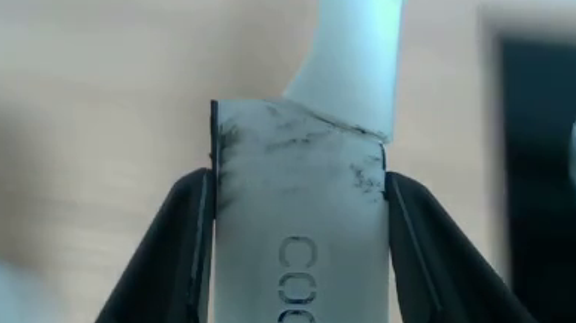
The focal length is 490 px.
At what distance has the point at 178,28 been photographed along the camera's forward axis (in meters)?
0.520

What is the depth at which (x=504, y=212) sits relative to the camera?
0.425 m

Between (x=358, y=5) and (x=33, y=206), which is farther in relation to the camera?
(x=33, y=206)

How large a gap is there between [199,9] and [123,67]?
0.106 metres

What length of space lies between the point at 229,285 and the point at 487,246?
34.9 cm

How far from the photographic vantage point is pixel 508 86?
0.495 m

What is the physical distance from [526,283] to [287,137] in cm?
35.2

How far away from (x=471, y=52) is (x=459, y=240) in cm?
46.4

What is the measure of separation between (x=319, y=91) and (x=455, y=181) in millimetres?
352

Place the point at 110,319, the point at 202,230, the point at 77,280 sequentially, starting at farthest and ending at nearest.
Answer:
the point at 77,280, the point at 202,230, the point at 110,319

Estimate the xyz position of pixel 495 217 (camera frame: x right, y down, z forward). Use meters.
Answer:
(0.177, 0.048, 0.423)

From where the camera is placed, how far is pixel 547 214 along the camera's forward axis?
0.425m

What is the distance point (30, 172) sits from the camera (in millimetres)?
429

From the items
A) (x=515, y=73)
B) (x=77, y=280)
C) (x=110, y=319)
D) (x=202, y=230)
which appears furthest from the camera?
(x=515, y=73)

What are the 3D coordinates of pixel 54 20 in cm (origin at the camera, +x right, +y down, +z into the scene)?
(-25.4, -15.4, 52.6)

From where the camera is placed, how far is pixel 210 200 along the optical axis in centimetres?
11.6

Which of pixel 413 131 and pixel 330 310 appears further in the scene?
pixel 413 131

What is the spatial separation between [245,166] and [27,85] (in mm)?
449

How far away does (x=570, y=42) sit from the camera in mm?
526

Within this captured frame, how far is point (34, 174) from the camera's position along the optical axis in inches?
16.87

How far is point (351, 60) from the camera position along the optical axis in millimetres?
119

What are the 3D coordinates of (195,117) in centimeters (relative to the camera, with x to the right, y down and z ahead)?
(-8.9, -4.2, 46.4)

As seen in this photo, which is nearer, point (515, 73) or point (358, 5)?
point (358, 5)
